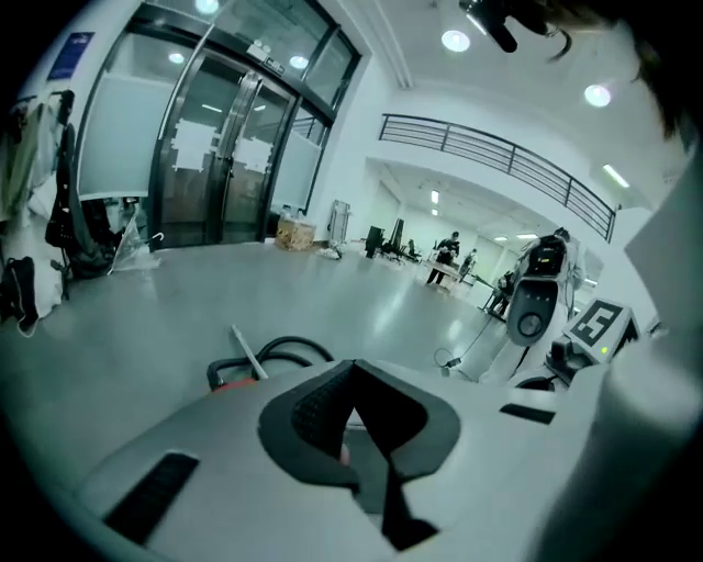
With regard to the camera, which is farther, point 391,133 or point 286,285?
point 391,133

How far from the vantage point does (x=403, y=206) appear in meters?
7.368

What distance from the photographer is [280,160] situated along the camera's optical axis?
217.7cm

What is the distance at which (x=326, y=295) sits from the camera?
1.772m

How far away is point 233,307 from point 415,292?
273.9 centimetres

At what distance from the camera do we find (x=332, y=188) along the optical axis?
3.083m

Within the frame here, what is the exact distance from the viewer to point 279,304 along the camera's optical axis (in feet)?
4.430

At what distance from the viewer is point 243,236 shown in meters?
2.320

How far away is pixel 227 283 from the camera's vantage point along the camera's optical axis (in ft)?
4.365

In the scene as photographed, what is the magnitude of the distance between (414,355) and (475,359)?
32.63 inches

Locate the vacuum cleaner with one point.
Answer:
[231,382]

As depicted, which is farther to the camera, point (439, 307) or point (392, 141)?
point (392, 141)

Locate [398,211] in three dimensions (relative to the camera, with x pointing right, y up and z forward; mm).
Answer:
(2208, 3256, 7366)

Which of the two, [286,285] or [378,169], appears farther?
[378,169]

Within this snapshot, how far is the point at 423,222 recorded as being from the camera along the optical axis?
7.137m

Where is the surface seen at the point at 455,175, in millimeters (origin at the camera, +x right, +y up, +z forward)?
(2144, 2173, 2763)

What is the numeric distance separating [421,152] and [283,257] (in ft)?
11.768

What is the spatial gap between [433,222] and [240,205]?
24.464ft
